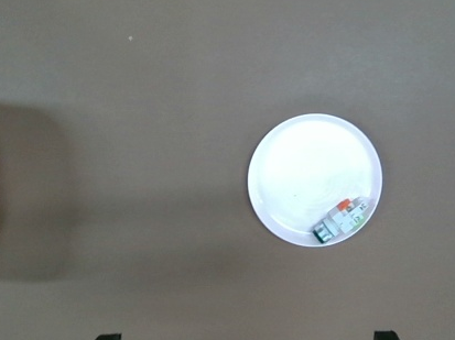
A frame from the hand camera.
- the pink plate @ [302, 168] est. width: 18.7 cm.
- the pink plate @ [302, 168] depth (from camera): 59.8 cm.
